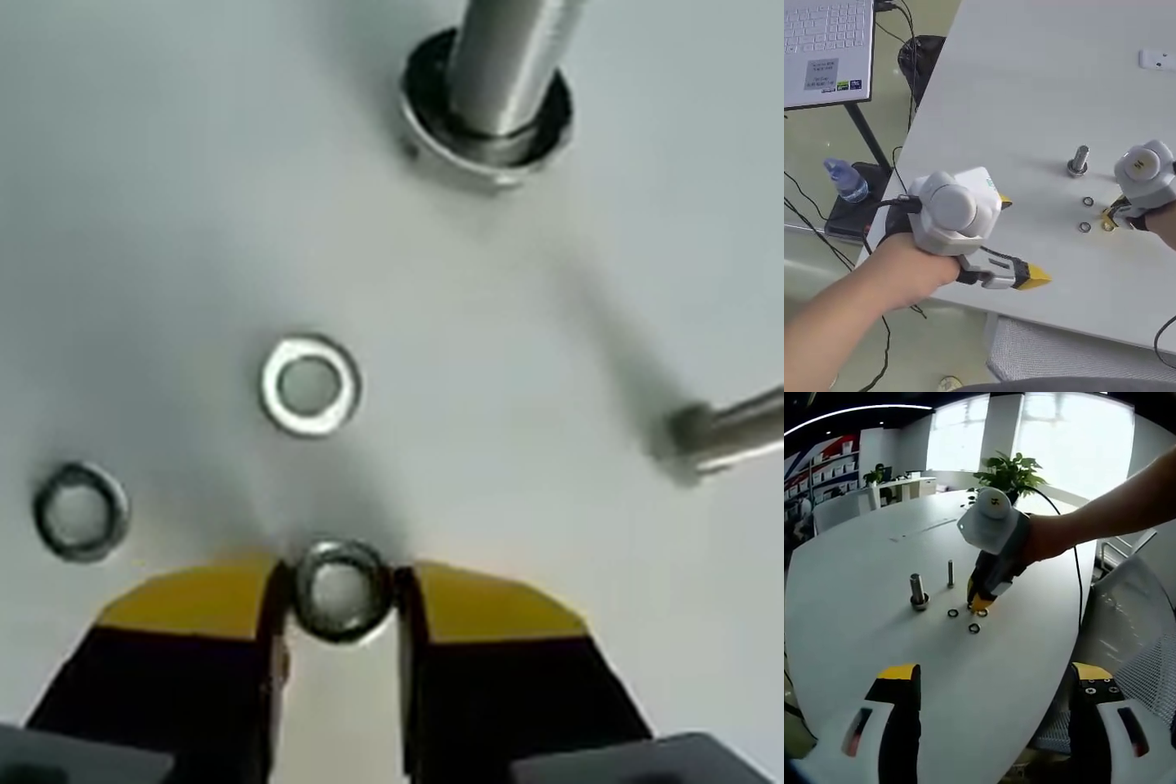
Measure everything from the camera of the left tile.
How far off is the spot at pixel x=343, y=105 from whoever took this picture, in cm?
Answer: Somewhere near 15.1 cm.
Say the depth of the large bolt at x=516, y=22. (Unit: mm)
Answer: Approximately 104 mm.
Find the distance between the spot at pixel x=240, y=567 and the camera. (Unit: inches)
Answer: Around 4.2 in.
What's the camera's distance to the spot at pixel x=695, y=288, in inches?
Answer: Depth: 5.9 in.
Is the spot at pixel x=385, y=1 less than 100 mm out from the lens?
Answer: Nope
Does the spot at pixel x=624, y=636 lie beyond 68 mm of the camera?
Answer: Yep
